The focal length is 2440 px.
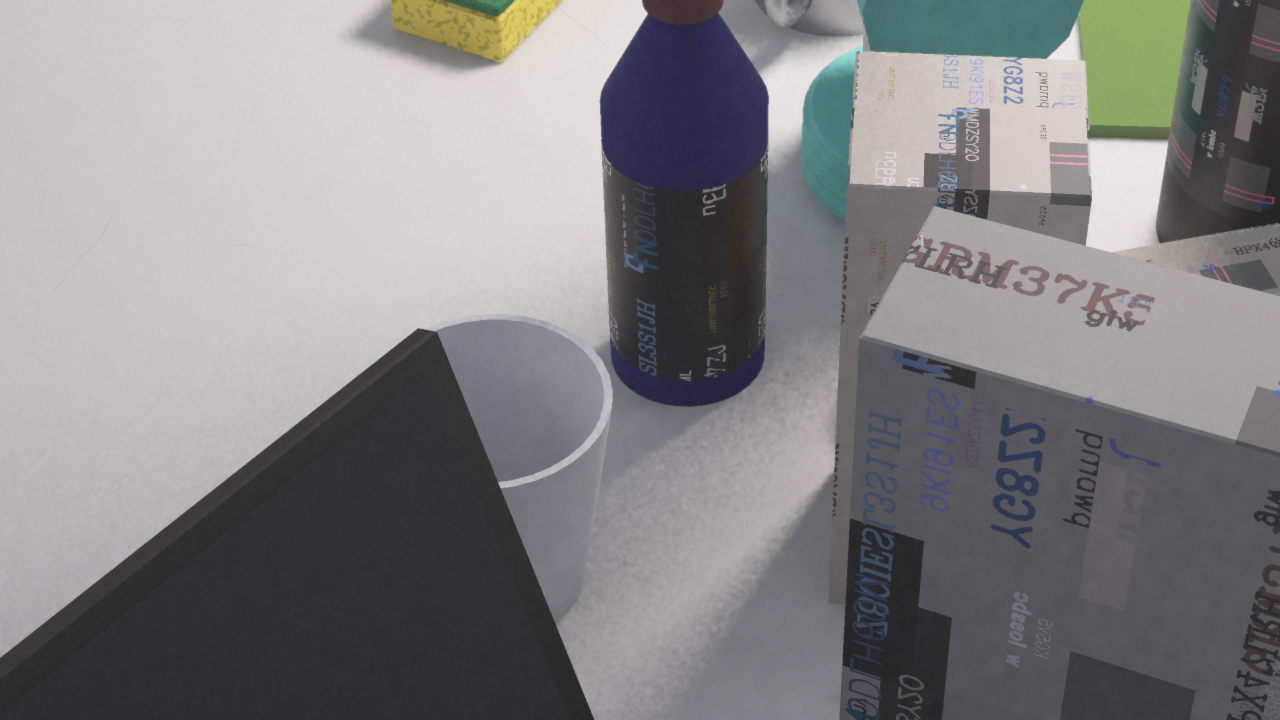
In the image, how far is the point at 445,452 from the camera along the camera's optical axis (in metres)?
0.722

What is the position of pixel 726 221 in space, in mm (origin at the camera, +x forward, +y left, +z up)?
(929, -33, 53)

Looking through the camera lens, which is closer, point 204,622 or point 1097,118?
point 204,622

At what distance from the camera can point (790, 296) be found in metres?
1.039

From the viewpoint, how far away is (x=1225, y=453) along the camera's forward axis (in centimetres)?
56.8

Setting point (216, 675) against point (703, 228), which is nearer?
point (216, 675)

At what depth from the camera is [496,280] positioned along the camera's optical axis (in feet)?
3.449

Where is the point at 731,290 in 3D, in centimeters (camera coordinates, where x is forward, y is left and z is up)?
(95.5, -3.6, 2.7)

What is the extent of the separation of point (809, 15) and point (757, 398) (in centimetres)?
25.3

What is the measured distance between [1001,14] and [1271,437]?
448mm

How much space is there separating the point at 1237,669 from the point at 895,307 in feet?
0.416

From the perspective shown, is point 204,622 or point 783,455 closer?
point 204,622

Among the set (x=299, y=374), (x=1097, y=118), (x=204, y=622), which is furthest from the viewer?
(x=1097, y=118)

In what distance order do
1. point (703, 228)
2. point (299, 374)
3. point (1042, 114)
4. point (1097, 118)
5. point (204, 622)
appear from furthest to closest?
point (1097, 118), point (299, 374), point (703, 228), point (1042, 114), point (204, 622)

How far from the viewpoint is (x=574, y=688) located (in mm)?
776

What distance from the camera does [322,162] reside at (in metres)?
1.113

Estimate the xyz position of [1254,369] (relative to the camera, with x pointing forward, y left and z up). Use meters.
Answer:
(0.582, -0.147, -0.002)

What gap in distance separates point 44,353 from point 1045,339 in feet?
1.825

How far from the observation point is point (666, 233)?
92.9 cm

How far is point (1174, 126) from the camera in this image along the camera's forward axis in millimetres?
1021

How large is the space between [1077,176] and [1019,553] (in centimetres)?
19.3

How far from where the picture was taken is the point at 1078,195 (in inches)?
30.23

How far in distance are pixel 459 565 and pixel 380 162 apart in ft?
1.359
